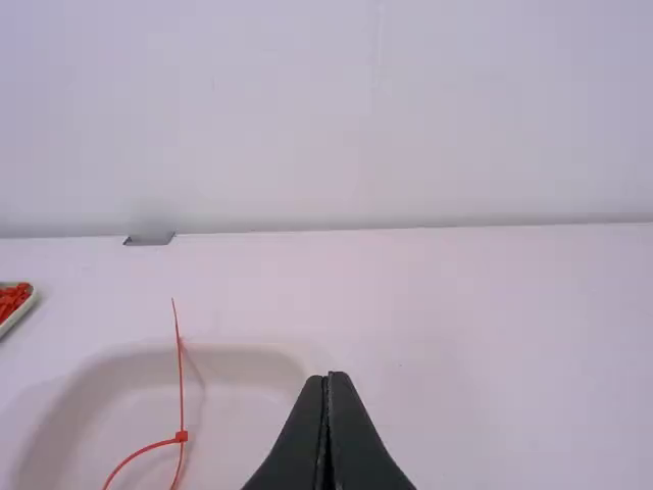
How distant is the spot at (243, 375) from the spot at (372, 392)?
A. 0.24 metres B. 0.05 metres C. 0.11 metres
C.
How distant is the spot at (288, 219) from the spot at (474, 464)?
A. 0.70 metres B. 0.41 metres
B.
How distant is the spot at (393, 175) from the spot at (31, 135)?
A. 0.73 metres B. 0.33 metres C. 0.49 metres D. 0.22 metres
C.
depth of the spot at (176, 418)
A. 0.31 metres B. 0.16 metres C. 0.59 metres D. 1.12 metres
A.
